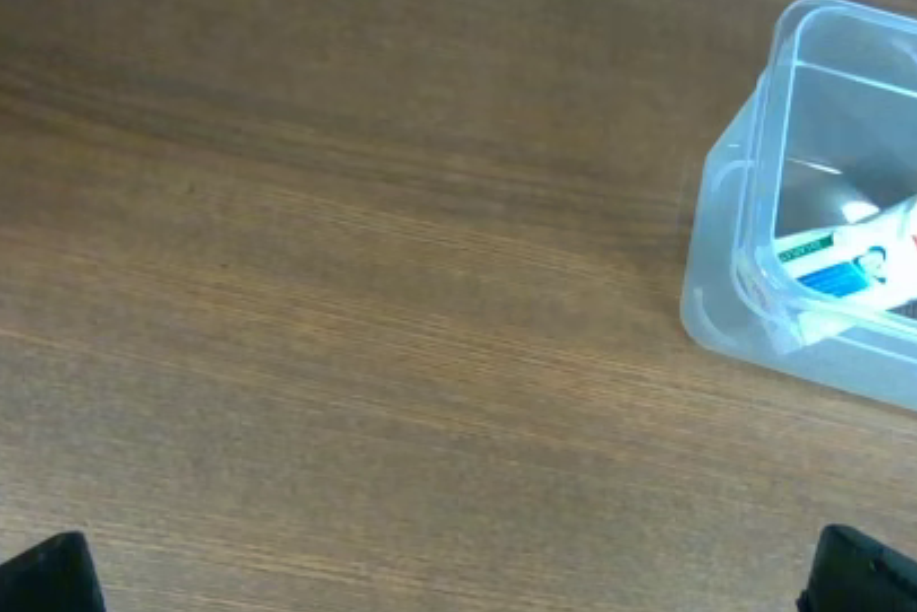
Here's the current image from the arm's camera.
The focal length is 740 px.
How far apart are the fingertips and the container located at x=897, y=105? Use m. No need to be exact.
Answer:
0.32
